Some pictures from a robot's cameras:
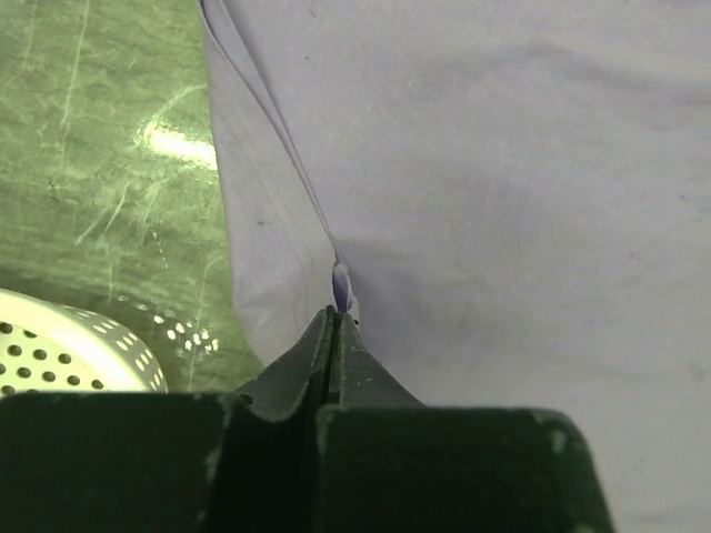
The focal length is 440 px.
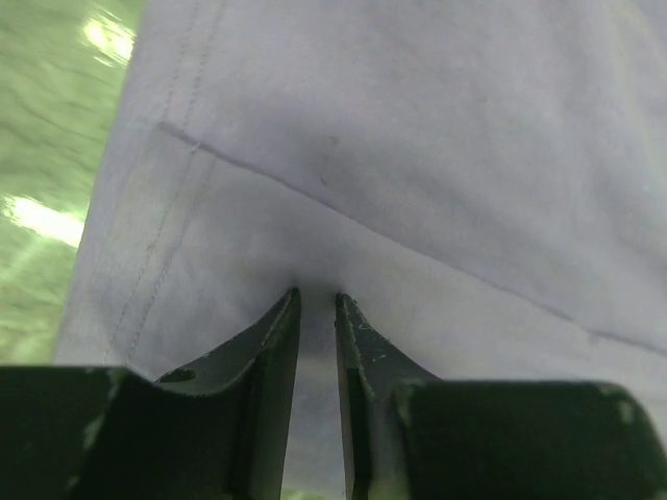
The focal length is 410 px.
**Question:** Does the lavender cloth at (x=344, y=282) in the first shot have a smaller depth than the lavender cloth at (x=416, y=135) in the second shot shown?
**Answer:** no

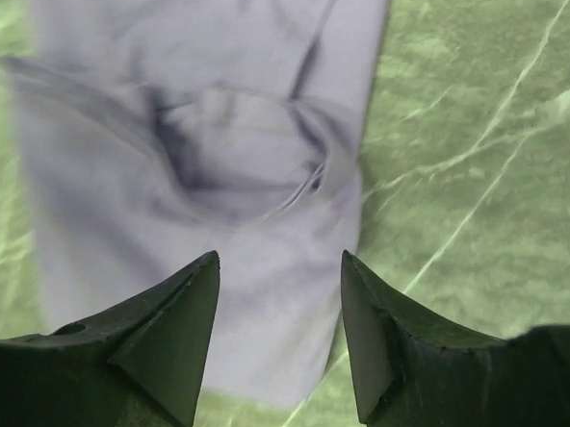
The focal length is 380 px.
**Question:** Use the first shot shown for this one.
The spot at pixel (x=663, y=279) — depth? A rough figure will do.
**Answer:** 10 inches

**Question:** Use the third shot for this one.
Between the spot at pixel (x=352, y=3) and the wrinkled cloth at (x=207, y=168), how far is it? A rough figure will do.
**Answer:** 5 inches

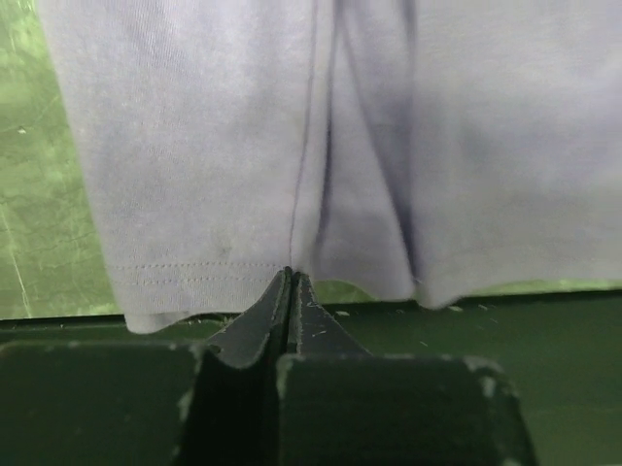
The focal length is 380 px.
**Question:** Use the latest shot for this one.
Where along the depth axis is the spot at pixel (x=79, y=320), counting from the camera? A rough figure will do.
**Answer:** 7 inches

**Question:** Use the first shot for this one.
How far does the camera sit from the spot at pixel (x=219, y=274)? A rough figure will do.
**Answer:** 9 inches

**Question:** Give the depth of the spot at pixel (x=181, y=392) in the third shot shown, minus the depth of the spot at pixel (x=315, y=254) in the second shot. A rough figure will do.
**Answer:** -2 inches

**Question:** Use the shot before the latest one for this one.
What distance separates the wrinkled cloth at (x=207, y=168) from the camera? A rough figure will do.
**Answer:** 10 inches

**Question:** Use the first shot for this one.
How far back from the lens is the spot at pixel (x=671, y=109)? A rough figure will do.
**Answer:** 10 inches

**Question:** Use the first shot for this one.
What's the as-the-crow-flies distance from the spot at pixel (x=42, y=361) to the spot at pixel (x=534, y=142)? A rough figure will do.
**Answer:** 11 inches

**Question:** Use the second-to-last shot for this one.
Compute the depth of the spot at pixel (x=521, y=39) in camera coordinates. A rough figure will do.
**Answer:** 8 inches

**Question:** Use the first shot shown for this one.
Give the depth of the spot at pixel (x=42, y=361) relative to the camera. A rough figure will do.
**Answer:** 9 inches

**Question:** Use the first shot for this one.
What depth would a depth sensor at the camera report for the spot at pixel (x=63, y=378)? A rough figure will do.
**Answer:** 9 inches

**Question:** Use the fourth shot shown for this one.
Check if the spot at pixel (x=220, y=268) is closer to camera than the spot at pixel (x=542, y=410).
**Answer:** yes

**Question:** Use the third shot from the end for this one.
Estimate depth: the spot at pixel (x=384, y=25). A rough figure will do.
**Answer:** 5 inches

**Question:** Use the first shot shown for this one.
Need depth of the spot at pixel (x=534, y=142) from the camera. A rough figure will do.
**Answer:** 10 inches

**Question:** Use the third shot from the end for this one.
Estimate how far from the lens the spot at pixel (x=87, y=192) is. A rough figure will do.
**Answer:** 5 inches

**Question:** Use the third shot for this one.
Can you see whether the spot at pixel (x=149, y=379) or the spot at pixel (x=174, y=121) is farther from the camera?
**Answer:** the spot at pixel (x=174, y=121)

